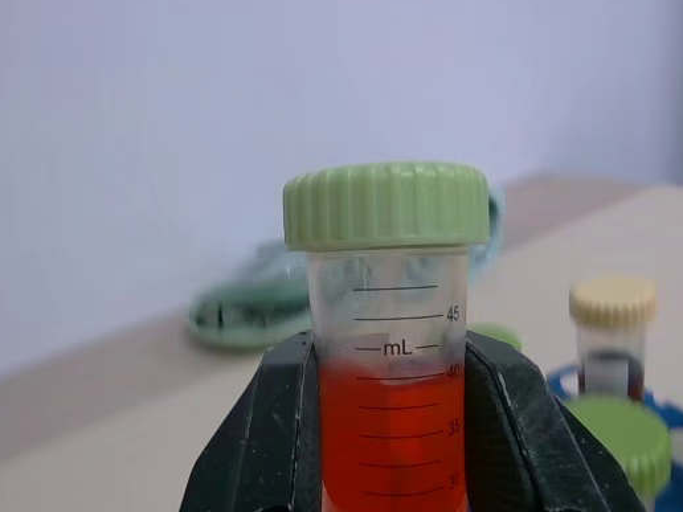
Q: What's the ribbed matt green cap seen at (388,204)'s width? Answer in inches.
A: 0.5
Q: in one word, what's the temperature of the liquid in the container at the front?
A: can't tell
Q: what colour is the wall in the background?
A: pale bluish white
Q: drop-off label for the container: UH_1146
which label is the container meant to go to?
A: UH_1146
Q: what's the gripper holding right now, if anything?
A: it's holding a clear plastic container with a screw-on lid and liquid inside.
